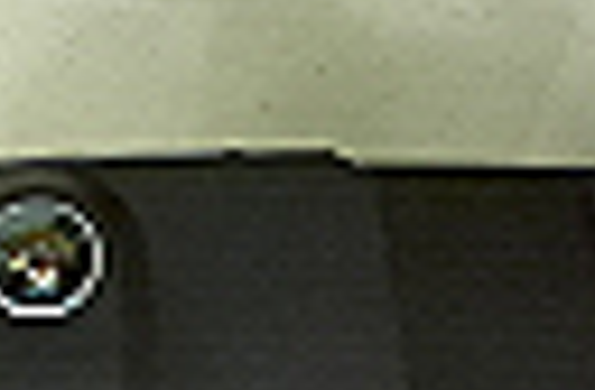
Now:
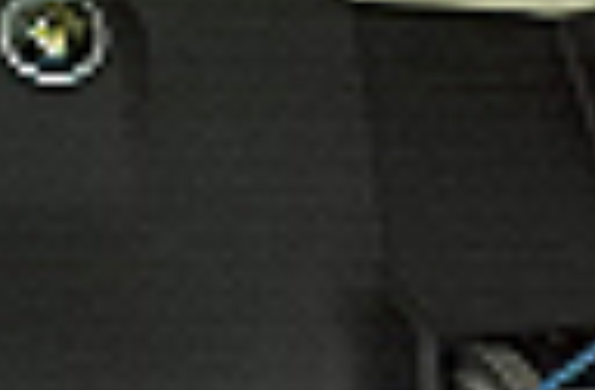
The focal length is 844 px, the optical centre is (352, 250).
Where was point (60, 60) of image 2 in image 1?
[49, 291]
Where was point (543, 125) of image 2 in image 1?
[585, 303]
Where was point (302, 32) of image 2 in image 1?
[324, 231]
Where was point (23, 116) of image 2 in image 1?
[2, 359]
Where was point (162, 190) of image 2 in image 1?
out of view
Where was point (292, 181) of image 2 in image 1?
out of view
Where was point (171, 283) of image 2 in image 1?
out of view
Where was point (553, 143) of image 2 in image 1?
out of view
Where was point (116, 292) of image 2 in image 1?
out of view
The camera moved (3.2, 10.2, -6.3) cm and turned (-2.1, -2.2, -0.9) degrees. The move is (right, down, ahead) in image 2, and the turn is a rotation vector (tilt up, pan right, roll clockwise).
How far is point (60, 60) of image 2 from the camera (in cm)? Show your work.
In image 1: (49, 291)
Lens distortion: small
Without the rotation = (49, 291) rotated by (2.1, 2.2, 0.9) degrees = (85, 255)
Shift in y = 255 − 60 = 195 px
Pixels from centre = 255 − 250 = 5 px
Depth = (focal length × move down − pixels from centre × move ahead) ÷ shift = (844 × 10.2 − 5 × (-6.3)) ÷ 195 = (8608.8 − (-31.5)) ÷ 195 = 8640.3 ÷ 195 = 44.3 cm
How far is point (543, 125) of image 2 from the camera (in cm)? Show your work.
In image 1: (585, 303)
Lens distortion: small
Without the rotation = (585, 303) rotated by (2.1, 2.2, 0.9) degrees = (619, 276)
Shift in y = 276 − 125 = 151 px
Pixels from centre = 276 − 250 = 26 px
Depth = (focal length × move down − pixels from centre × move ahead) ÷ shift = (844 × 10.2 − 26 × (-6.3)) ÷ 151 = (8608.8 − (-163.8)) ÷ 151 = 8772.6 ÷ 151 = 58.1 cm
